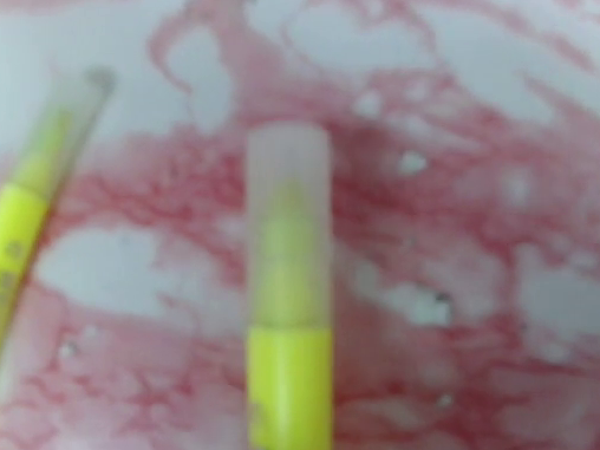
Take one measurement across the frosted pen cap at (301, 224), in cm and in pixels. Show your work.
Physical size ≈ 1.5 cm
Edge pixels: (248, 224), (331, 224)
Apparent size = 331 − 248 = 83 px
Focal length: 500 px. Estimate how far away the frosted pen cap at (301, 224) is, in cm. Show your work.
Depth = focal length × physical size / apparent size = 500 × 1.5 / 83 = 9.0 cm
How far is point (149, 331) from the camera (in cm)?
12.0
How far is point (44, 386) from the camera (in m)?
0.12
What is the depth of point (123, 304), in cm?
12.1
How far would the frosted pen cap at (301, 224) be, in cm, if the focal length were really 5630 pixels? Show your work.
Depth = focal length × physical size / apparent size = 5630 × 1.5 / 83 = 101.7 cm
